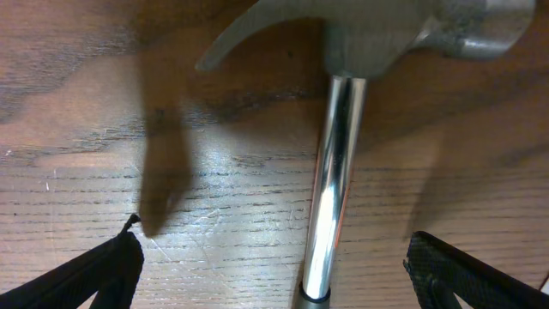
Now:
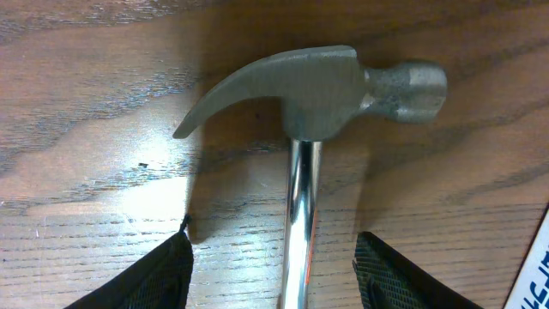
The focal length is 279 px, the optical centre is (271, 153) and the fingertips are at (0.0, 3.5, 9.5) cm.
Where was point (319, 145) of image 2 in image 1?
[364, 84]
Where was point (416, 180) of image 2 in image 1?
[465, 137]
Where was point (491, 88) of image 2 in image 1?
out of view
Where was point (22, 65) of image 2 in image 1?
out of view
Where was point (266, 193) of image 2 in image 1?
[295, 147]
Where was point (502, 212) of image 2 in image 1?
out of view
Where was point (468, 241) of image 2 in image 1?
[516, 209]
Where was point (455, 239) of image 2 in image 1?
[501, 207]
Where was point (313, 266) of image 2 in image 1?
[341, 232]
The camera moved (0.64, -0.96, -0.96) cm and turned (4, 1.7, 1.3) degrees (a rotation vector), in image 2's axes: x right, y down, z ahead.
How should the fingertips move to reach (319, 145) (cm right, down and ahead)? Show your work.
In image 1: (364, 84)
Lens distortion: small
With the camera's turn undone = (364, 84) rotated by (-4, -1.7, -1.3) degrees = (352, 103)
Shift in y = 103 - 145 = -42 px
Pixels from centre = 103 - 153 = -50 px
Depth = (focal length * move down - pixels from centre * move ahead) / shift = (279 * (-0.96) - (-50) * (-0.96)) / (-42) = (-267.84 - 48) / (-42) = -315.84 / (-42) = 7.5 cm
Right of the camera = (x - centre x) * depth / focal length = (319 - 271) * 7.5 / 279 = 1.3 cm
Down from the camera = (y - centre y) * depth / focal length = (145 - 153) * 7.5 / 279 = -0.2 cm
Offset = (right, down, depth) - fingertips = (1.3, -0.2, 7.5) - (0.0, 3.5, 9.5) = (1.3, -3.7, -2.0) cm
If I closed now, would that point be between the fingertips? no
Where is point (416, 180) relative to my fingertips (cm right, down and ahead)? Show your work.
In image 1: (465, 137)
Lens distortion: small
With the camera's turn undone = (465, 137) rotated by (-4, -1.7, -1.3) degrees = (452, 152)
Shift in x = 452 - 416 = 36 px
Pixels from centre = 452 - 271 = 181 px
Depth = (focal length * move right - pixels from centre * move ahead) / shift = (279 * 0.64 - 181 * (-0.96)) / 36 = (178.56 - (-173.76)) / 36 = 352.32 / 36 = 9.8 cm
Right of the camera = (x - centre x) * depth / focal length = (416 - 271) * 9.8 / 279 = 5.1 cm
Down from the camera = (y - centre y) * depth / focal length = (180 - 153) * 9.8 / 279 = 0.9 cm
Offset = (right, down, depth) - fingertips = (5.1, 0.9, 9.8) - (0.0, 3.5, 9.5) = (5.1, -2.6, 0.3) cm
If I closed now, would that point be between the fingertips? no
